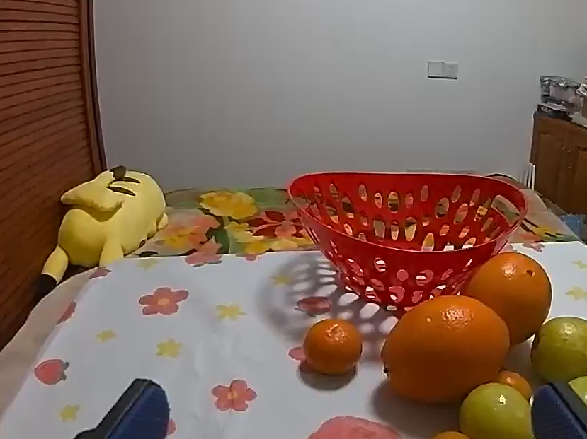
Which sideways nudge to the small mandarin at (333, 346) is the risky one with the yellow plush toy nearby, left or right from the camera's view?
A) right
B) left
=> B
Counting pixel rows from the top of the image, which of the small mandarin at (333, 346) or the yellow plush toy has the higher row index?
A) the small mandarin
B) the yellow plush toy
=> A
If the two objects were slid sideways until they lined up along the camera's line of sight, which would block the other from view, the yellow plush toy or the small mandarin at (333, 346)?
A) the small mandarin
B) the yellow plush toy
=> A
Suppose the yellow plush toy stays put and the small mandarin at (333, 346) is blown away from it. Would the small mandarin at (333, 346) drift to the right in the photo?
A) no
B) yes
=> B
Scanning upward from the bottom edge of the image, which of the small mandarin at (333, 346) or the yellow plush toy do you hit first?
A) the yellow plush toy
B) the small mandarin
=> B
